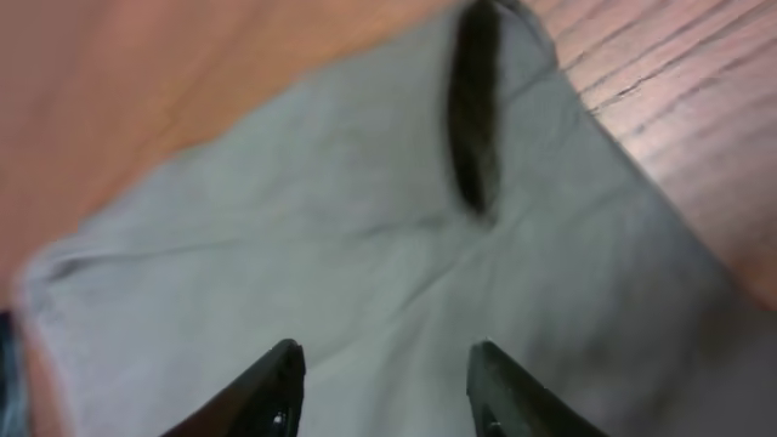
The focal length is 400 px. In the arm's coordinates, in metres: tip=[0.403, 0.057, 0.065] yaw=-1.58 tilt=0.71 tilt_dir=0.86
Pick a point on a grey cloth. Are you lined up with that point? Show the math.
Grey cloth: pixel (363, 243)
Going straight down, the gripper lands at: (492, 303)
Error right in the image ≈ -0.066 m
Error up in the image ≈ 0.022 m
Image right, in the arm's axes = (cos(yaw), sin(yaw)) = (cos(-1.58), sin(-1.58)) = (-0.009, -1.000)
Image up, in the arm's axes = (-sin(yaw), cos(yaw)) = (1.000, -0.009)
Move = error right × image right + error up × image up = -0.066 × (-0.009, -1.000) + 0.022 × (1.000, -0.009) = (0.023, 0.066) m
Target = tip + move = (0.403, 0.057) + (0.023, 0.066) = (0.426, 0.123) m
Length of the move = √(0.023² + 0.066²) = 0.070 m
Lined up (within 0.02 m)? 0.070 ≥ 0.02, so no
